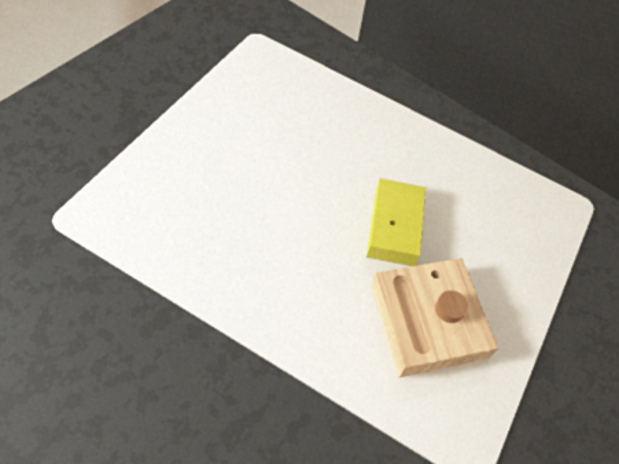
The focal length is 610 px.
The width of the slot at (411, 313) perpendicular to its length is 0.013 meters.
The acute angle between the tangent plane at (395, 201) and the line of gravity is 90 deg.
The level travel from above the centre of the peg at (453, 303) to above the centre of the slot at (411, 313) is 0.029 meters.
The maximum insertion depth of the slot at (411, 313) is 0.006 meters.
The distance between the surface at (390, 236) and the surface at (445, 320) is 0.079 meters.
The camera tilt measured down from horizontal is 58 deg.
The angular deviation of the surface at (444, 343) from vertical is 90 deg.
